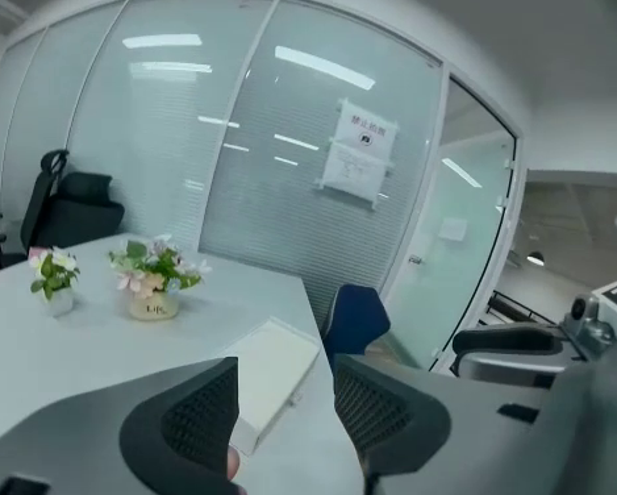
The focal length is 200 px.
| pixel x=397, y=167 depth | 104 cm |
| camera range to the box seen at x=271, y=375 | 28 cm |
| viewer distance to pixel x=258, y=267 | 98 cm |
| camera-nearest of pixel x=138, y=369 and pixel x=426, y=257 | pixel x=138, y=369 |
